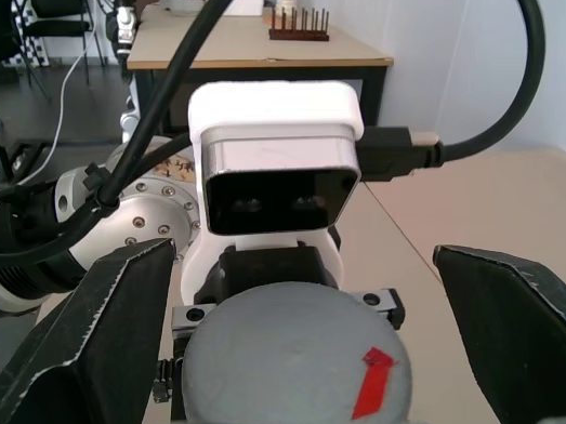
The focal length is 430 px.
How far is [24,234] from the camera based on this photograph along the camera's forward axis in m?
0.212

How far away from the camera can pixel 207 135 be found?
107 millimetres

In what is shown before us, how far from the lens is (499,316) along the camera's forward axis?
0.080 meters

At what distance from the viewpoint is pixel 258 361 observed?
89 mm

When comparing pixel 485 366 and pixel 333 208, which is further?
pixel 333 208

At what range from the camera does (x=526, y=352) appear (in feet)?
0.237

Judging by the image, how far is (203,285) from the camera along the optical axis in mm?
151

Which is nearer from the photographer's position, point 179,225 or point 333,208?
point 333,208

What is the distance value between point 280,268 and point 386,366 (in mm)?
59

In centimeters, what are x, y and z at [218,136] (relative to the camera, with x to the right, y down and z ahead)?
(-1.6, -1.9, 10.5)

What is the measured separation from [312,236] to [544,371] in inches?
3.48

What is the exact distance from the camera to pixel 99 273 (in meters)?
0.074

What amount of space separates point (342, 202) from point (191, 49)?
0.190 ft

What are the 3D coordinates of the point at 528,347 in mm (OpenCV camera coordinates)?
(41, 23, 72)

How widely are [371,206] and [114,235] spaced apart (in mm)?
428

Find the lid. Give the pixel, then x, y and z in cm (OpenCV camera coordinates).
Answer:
[295,368], at (0.3, 3.2, 8.7)

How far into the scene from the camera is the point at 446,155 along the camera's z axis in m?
0.138

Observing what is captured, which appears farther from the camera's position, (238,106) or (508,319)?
(238,106)
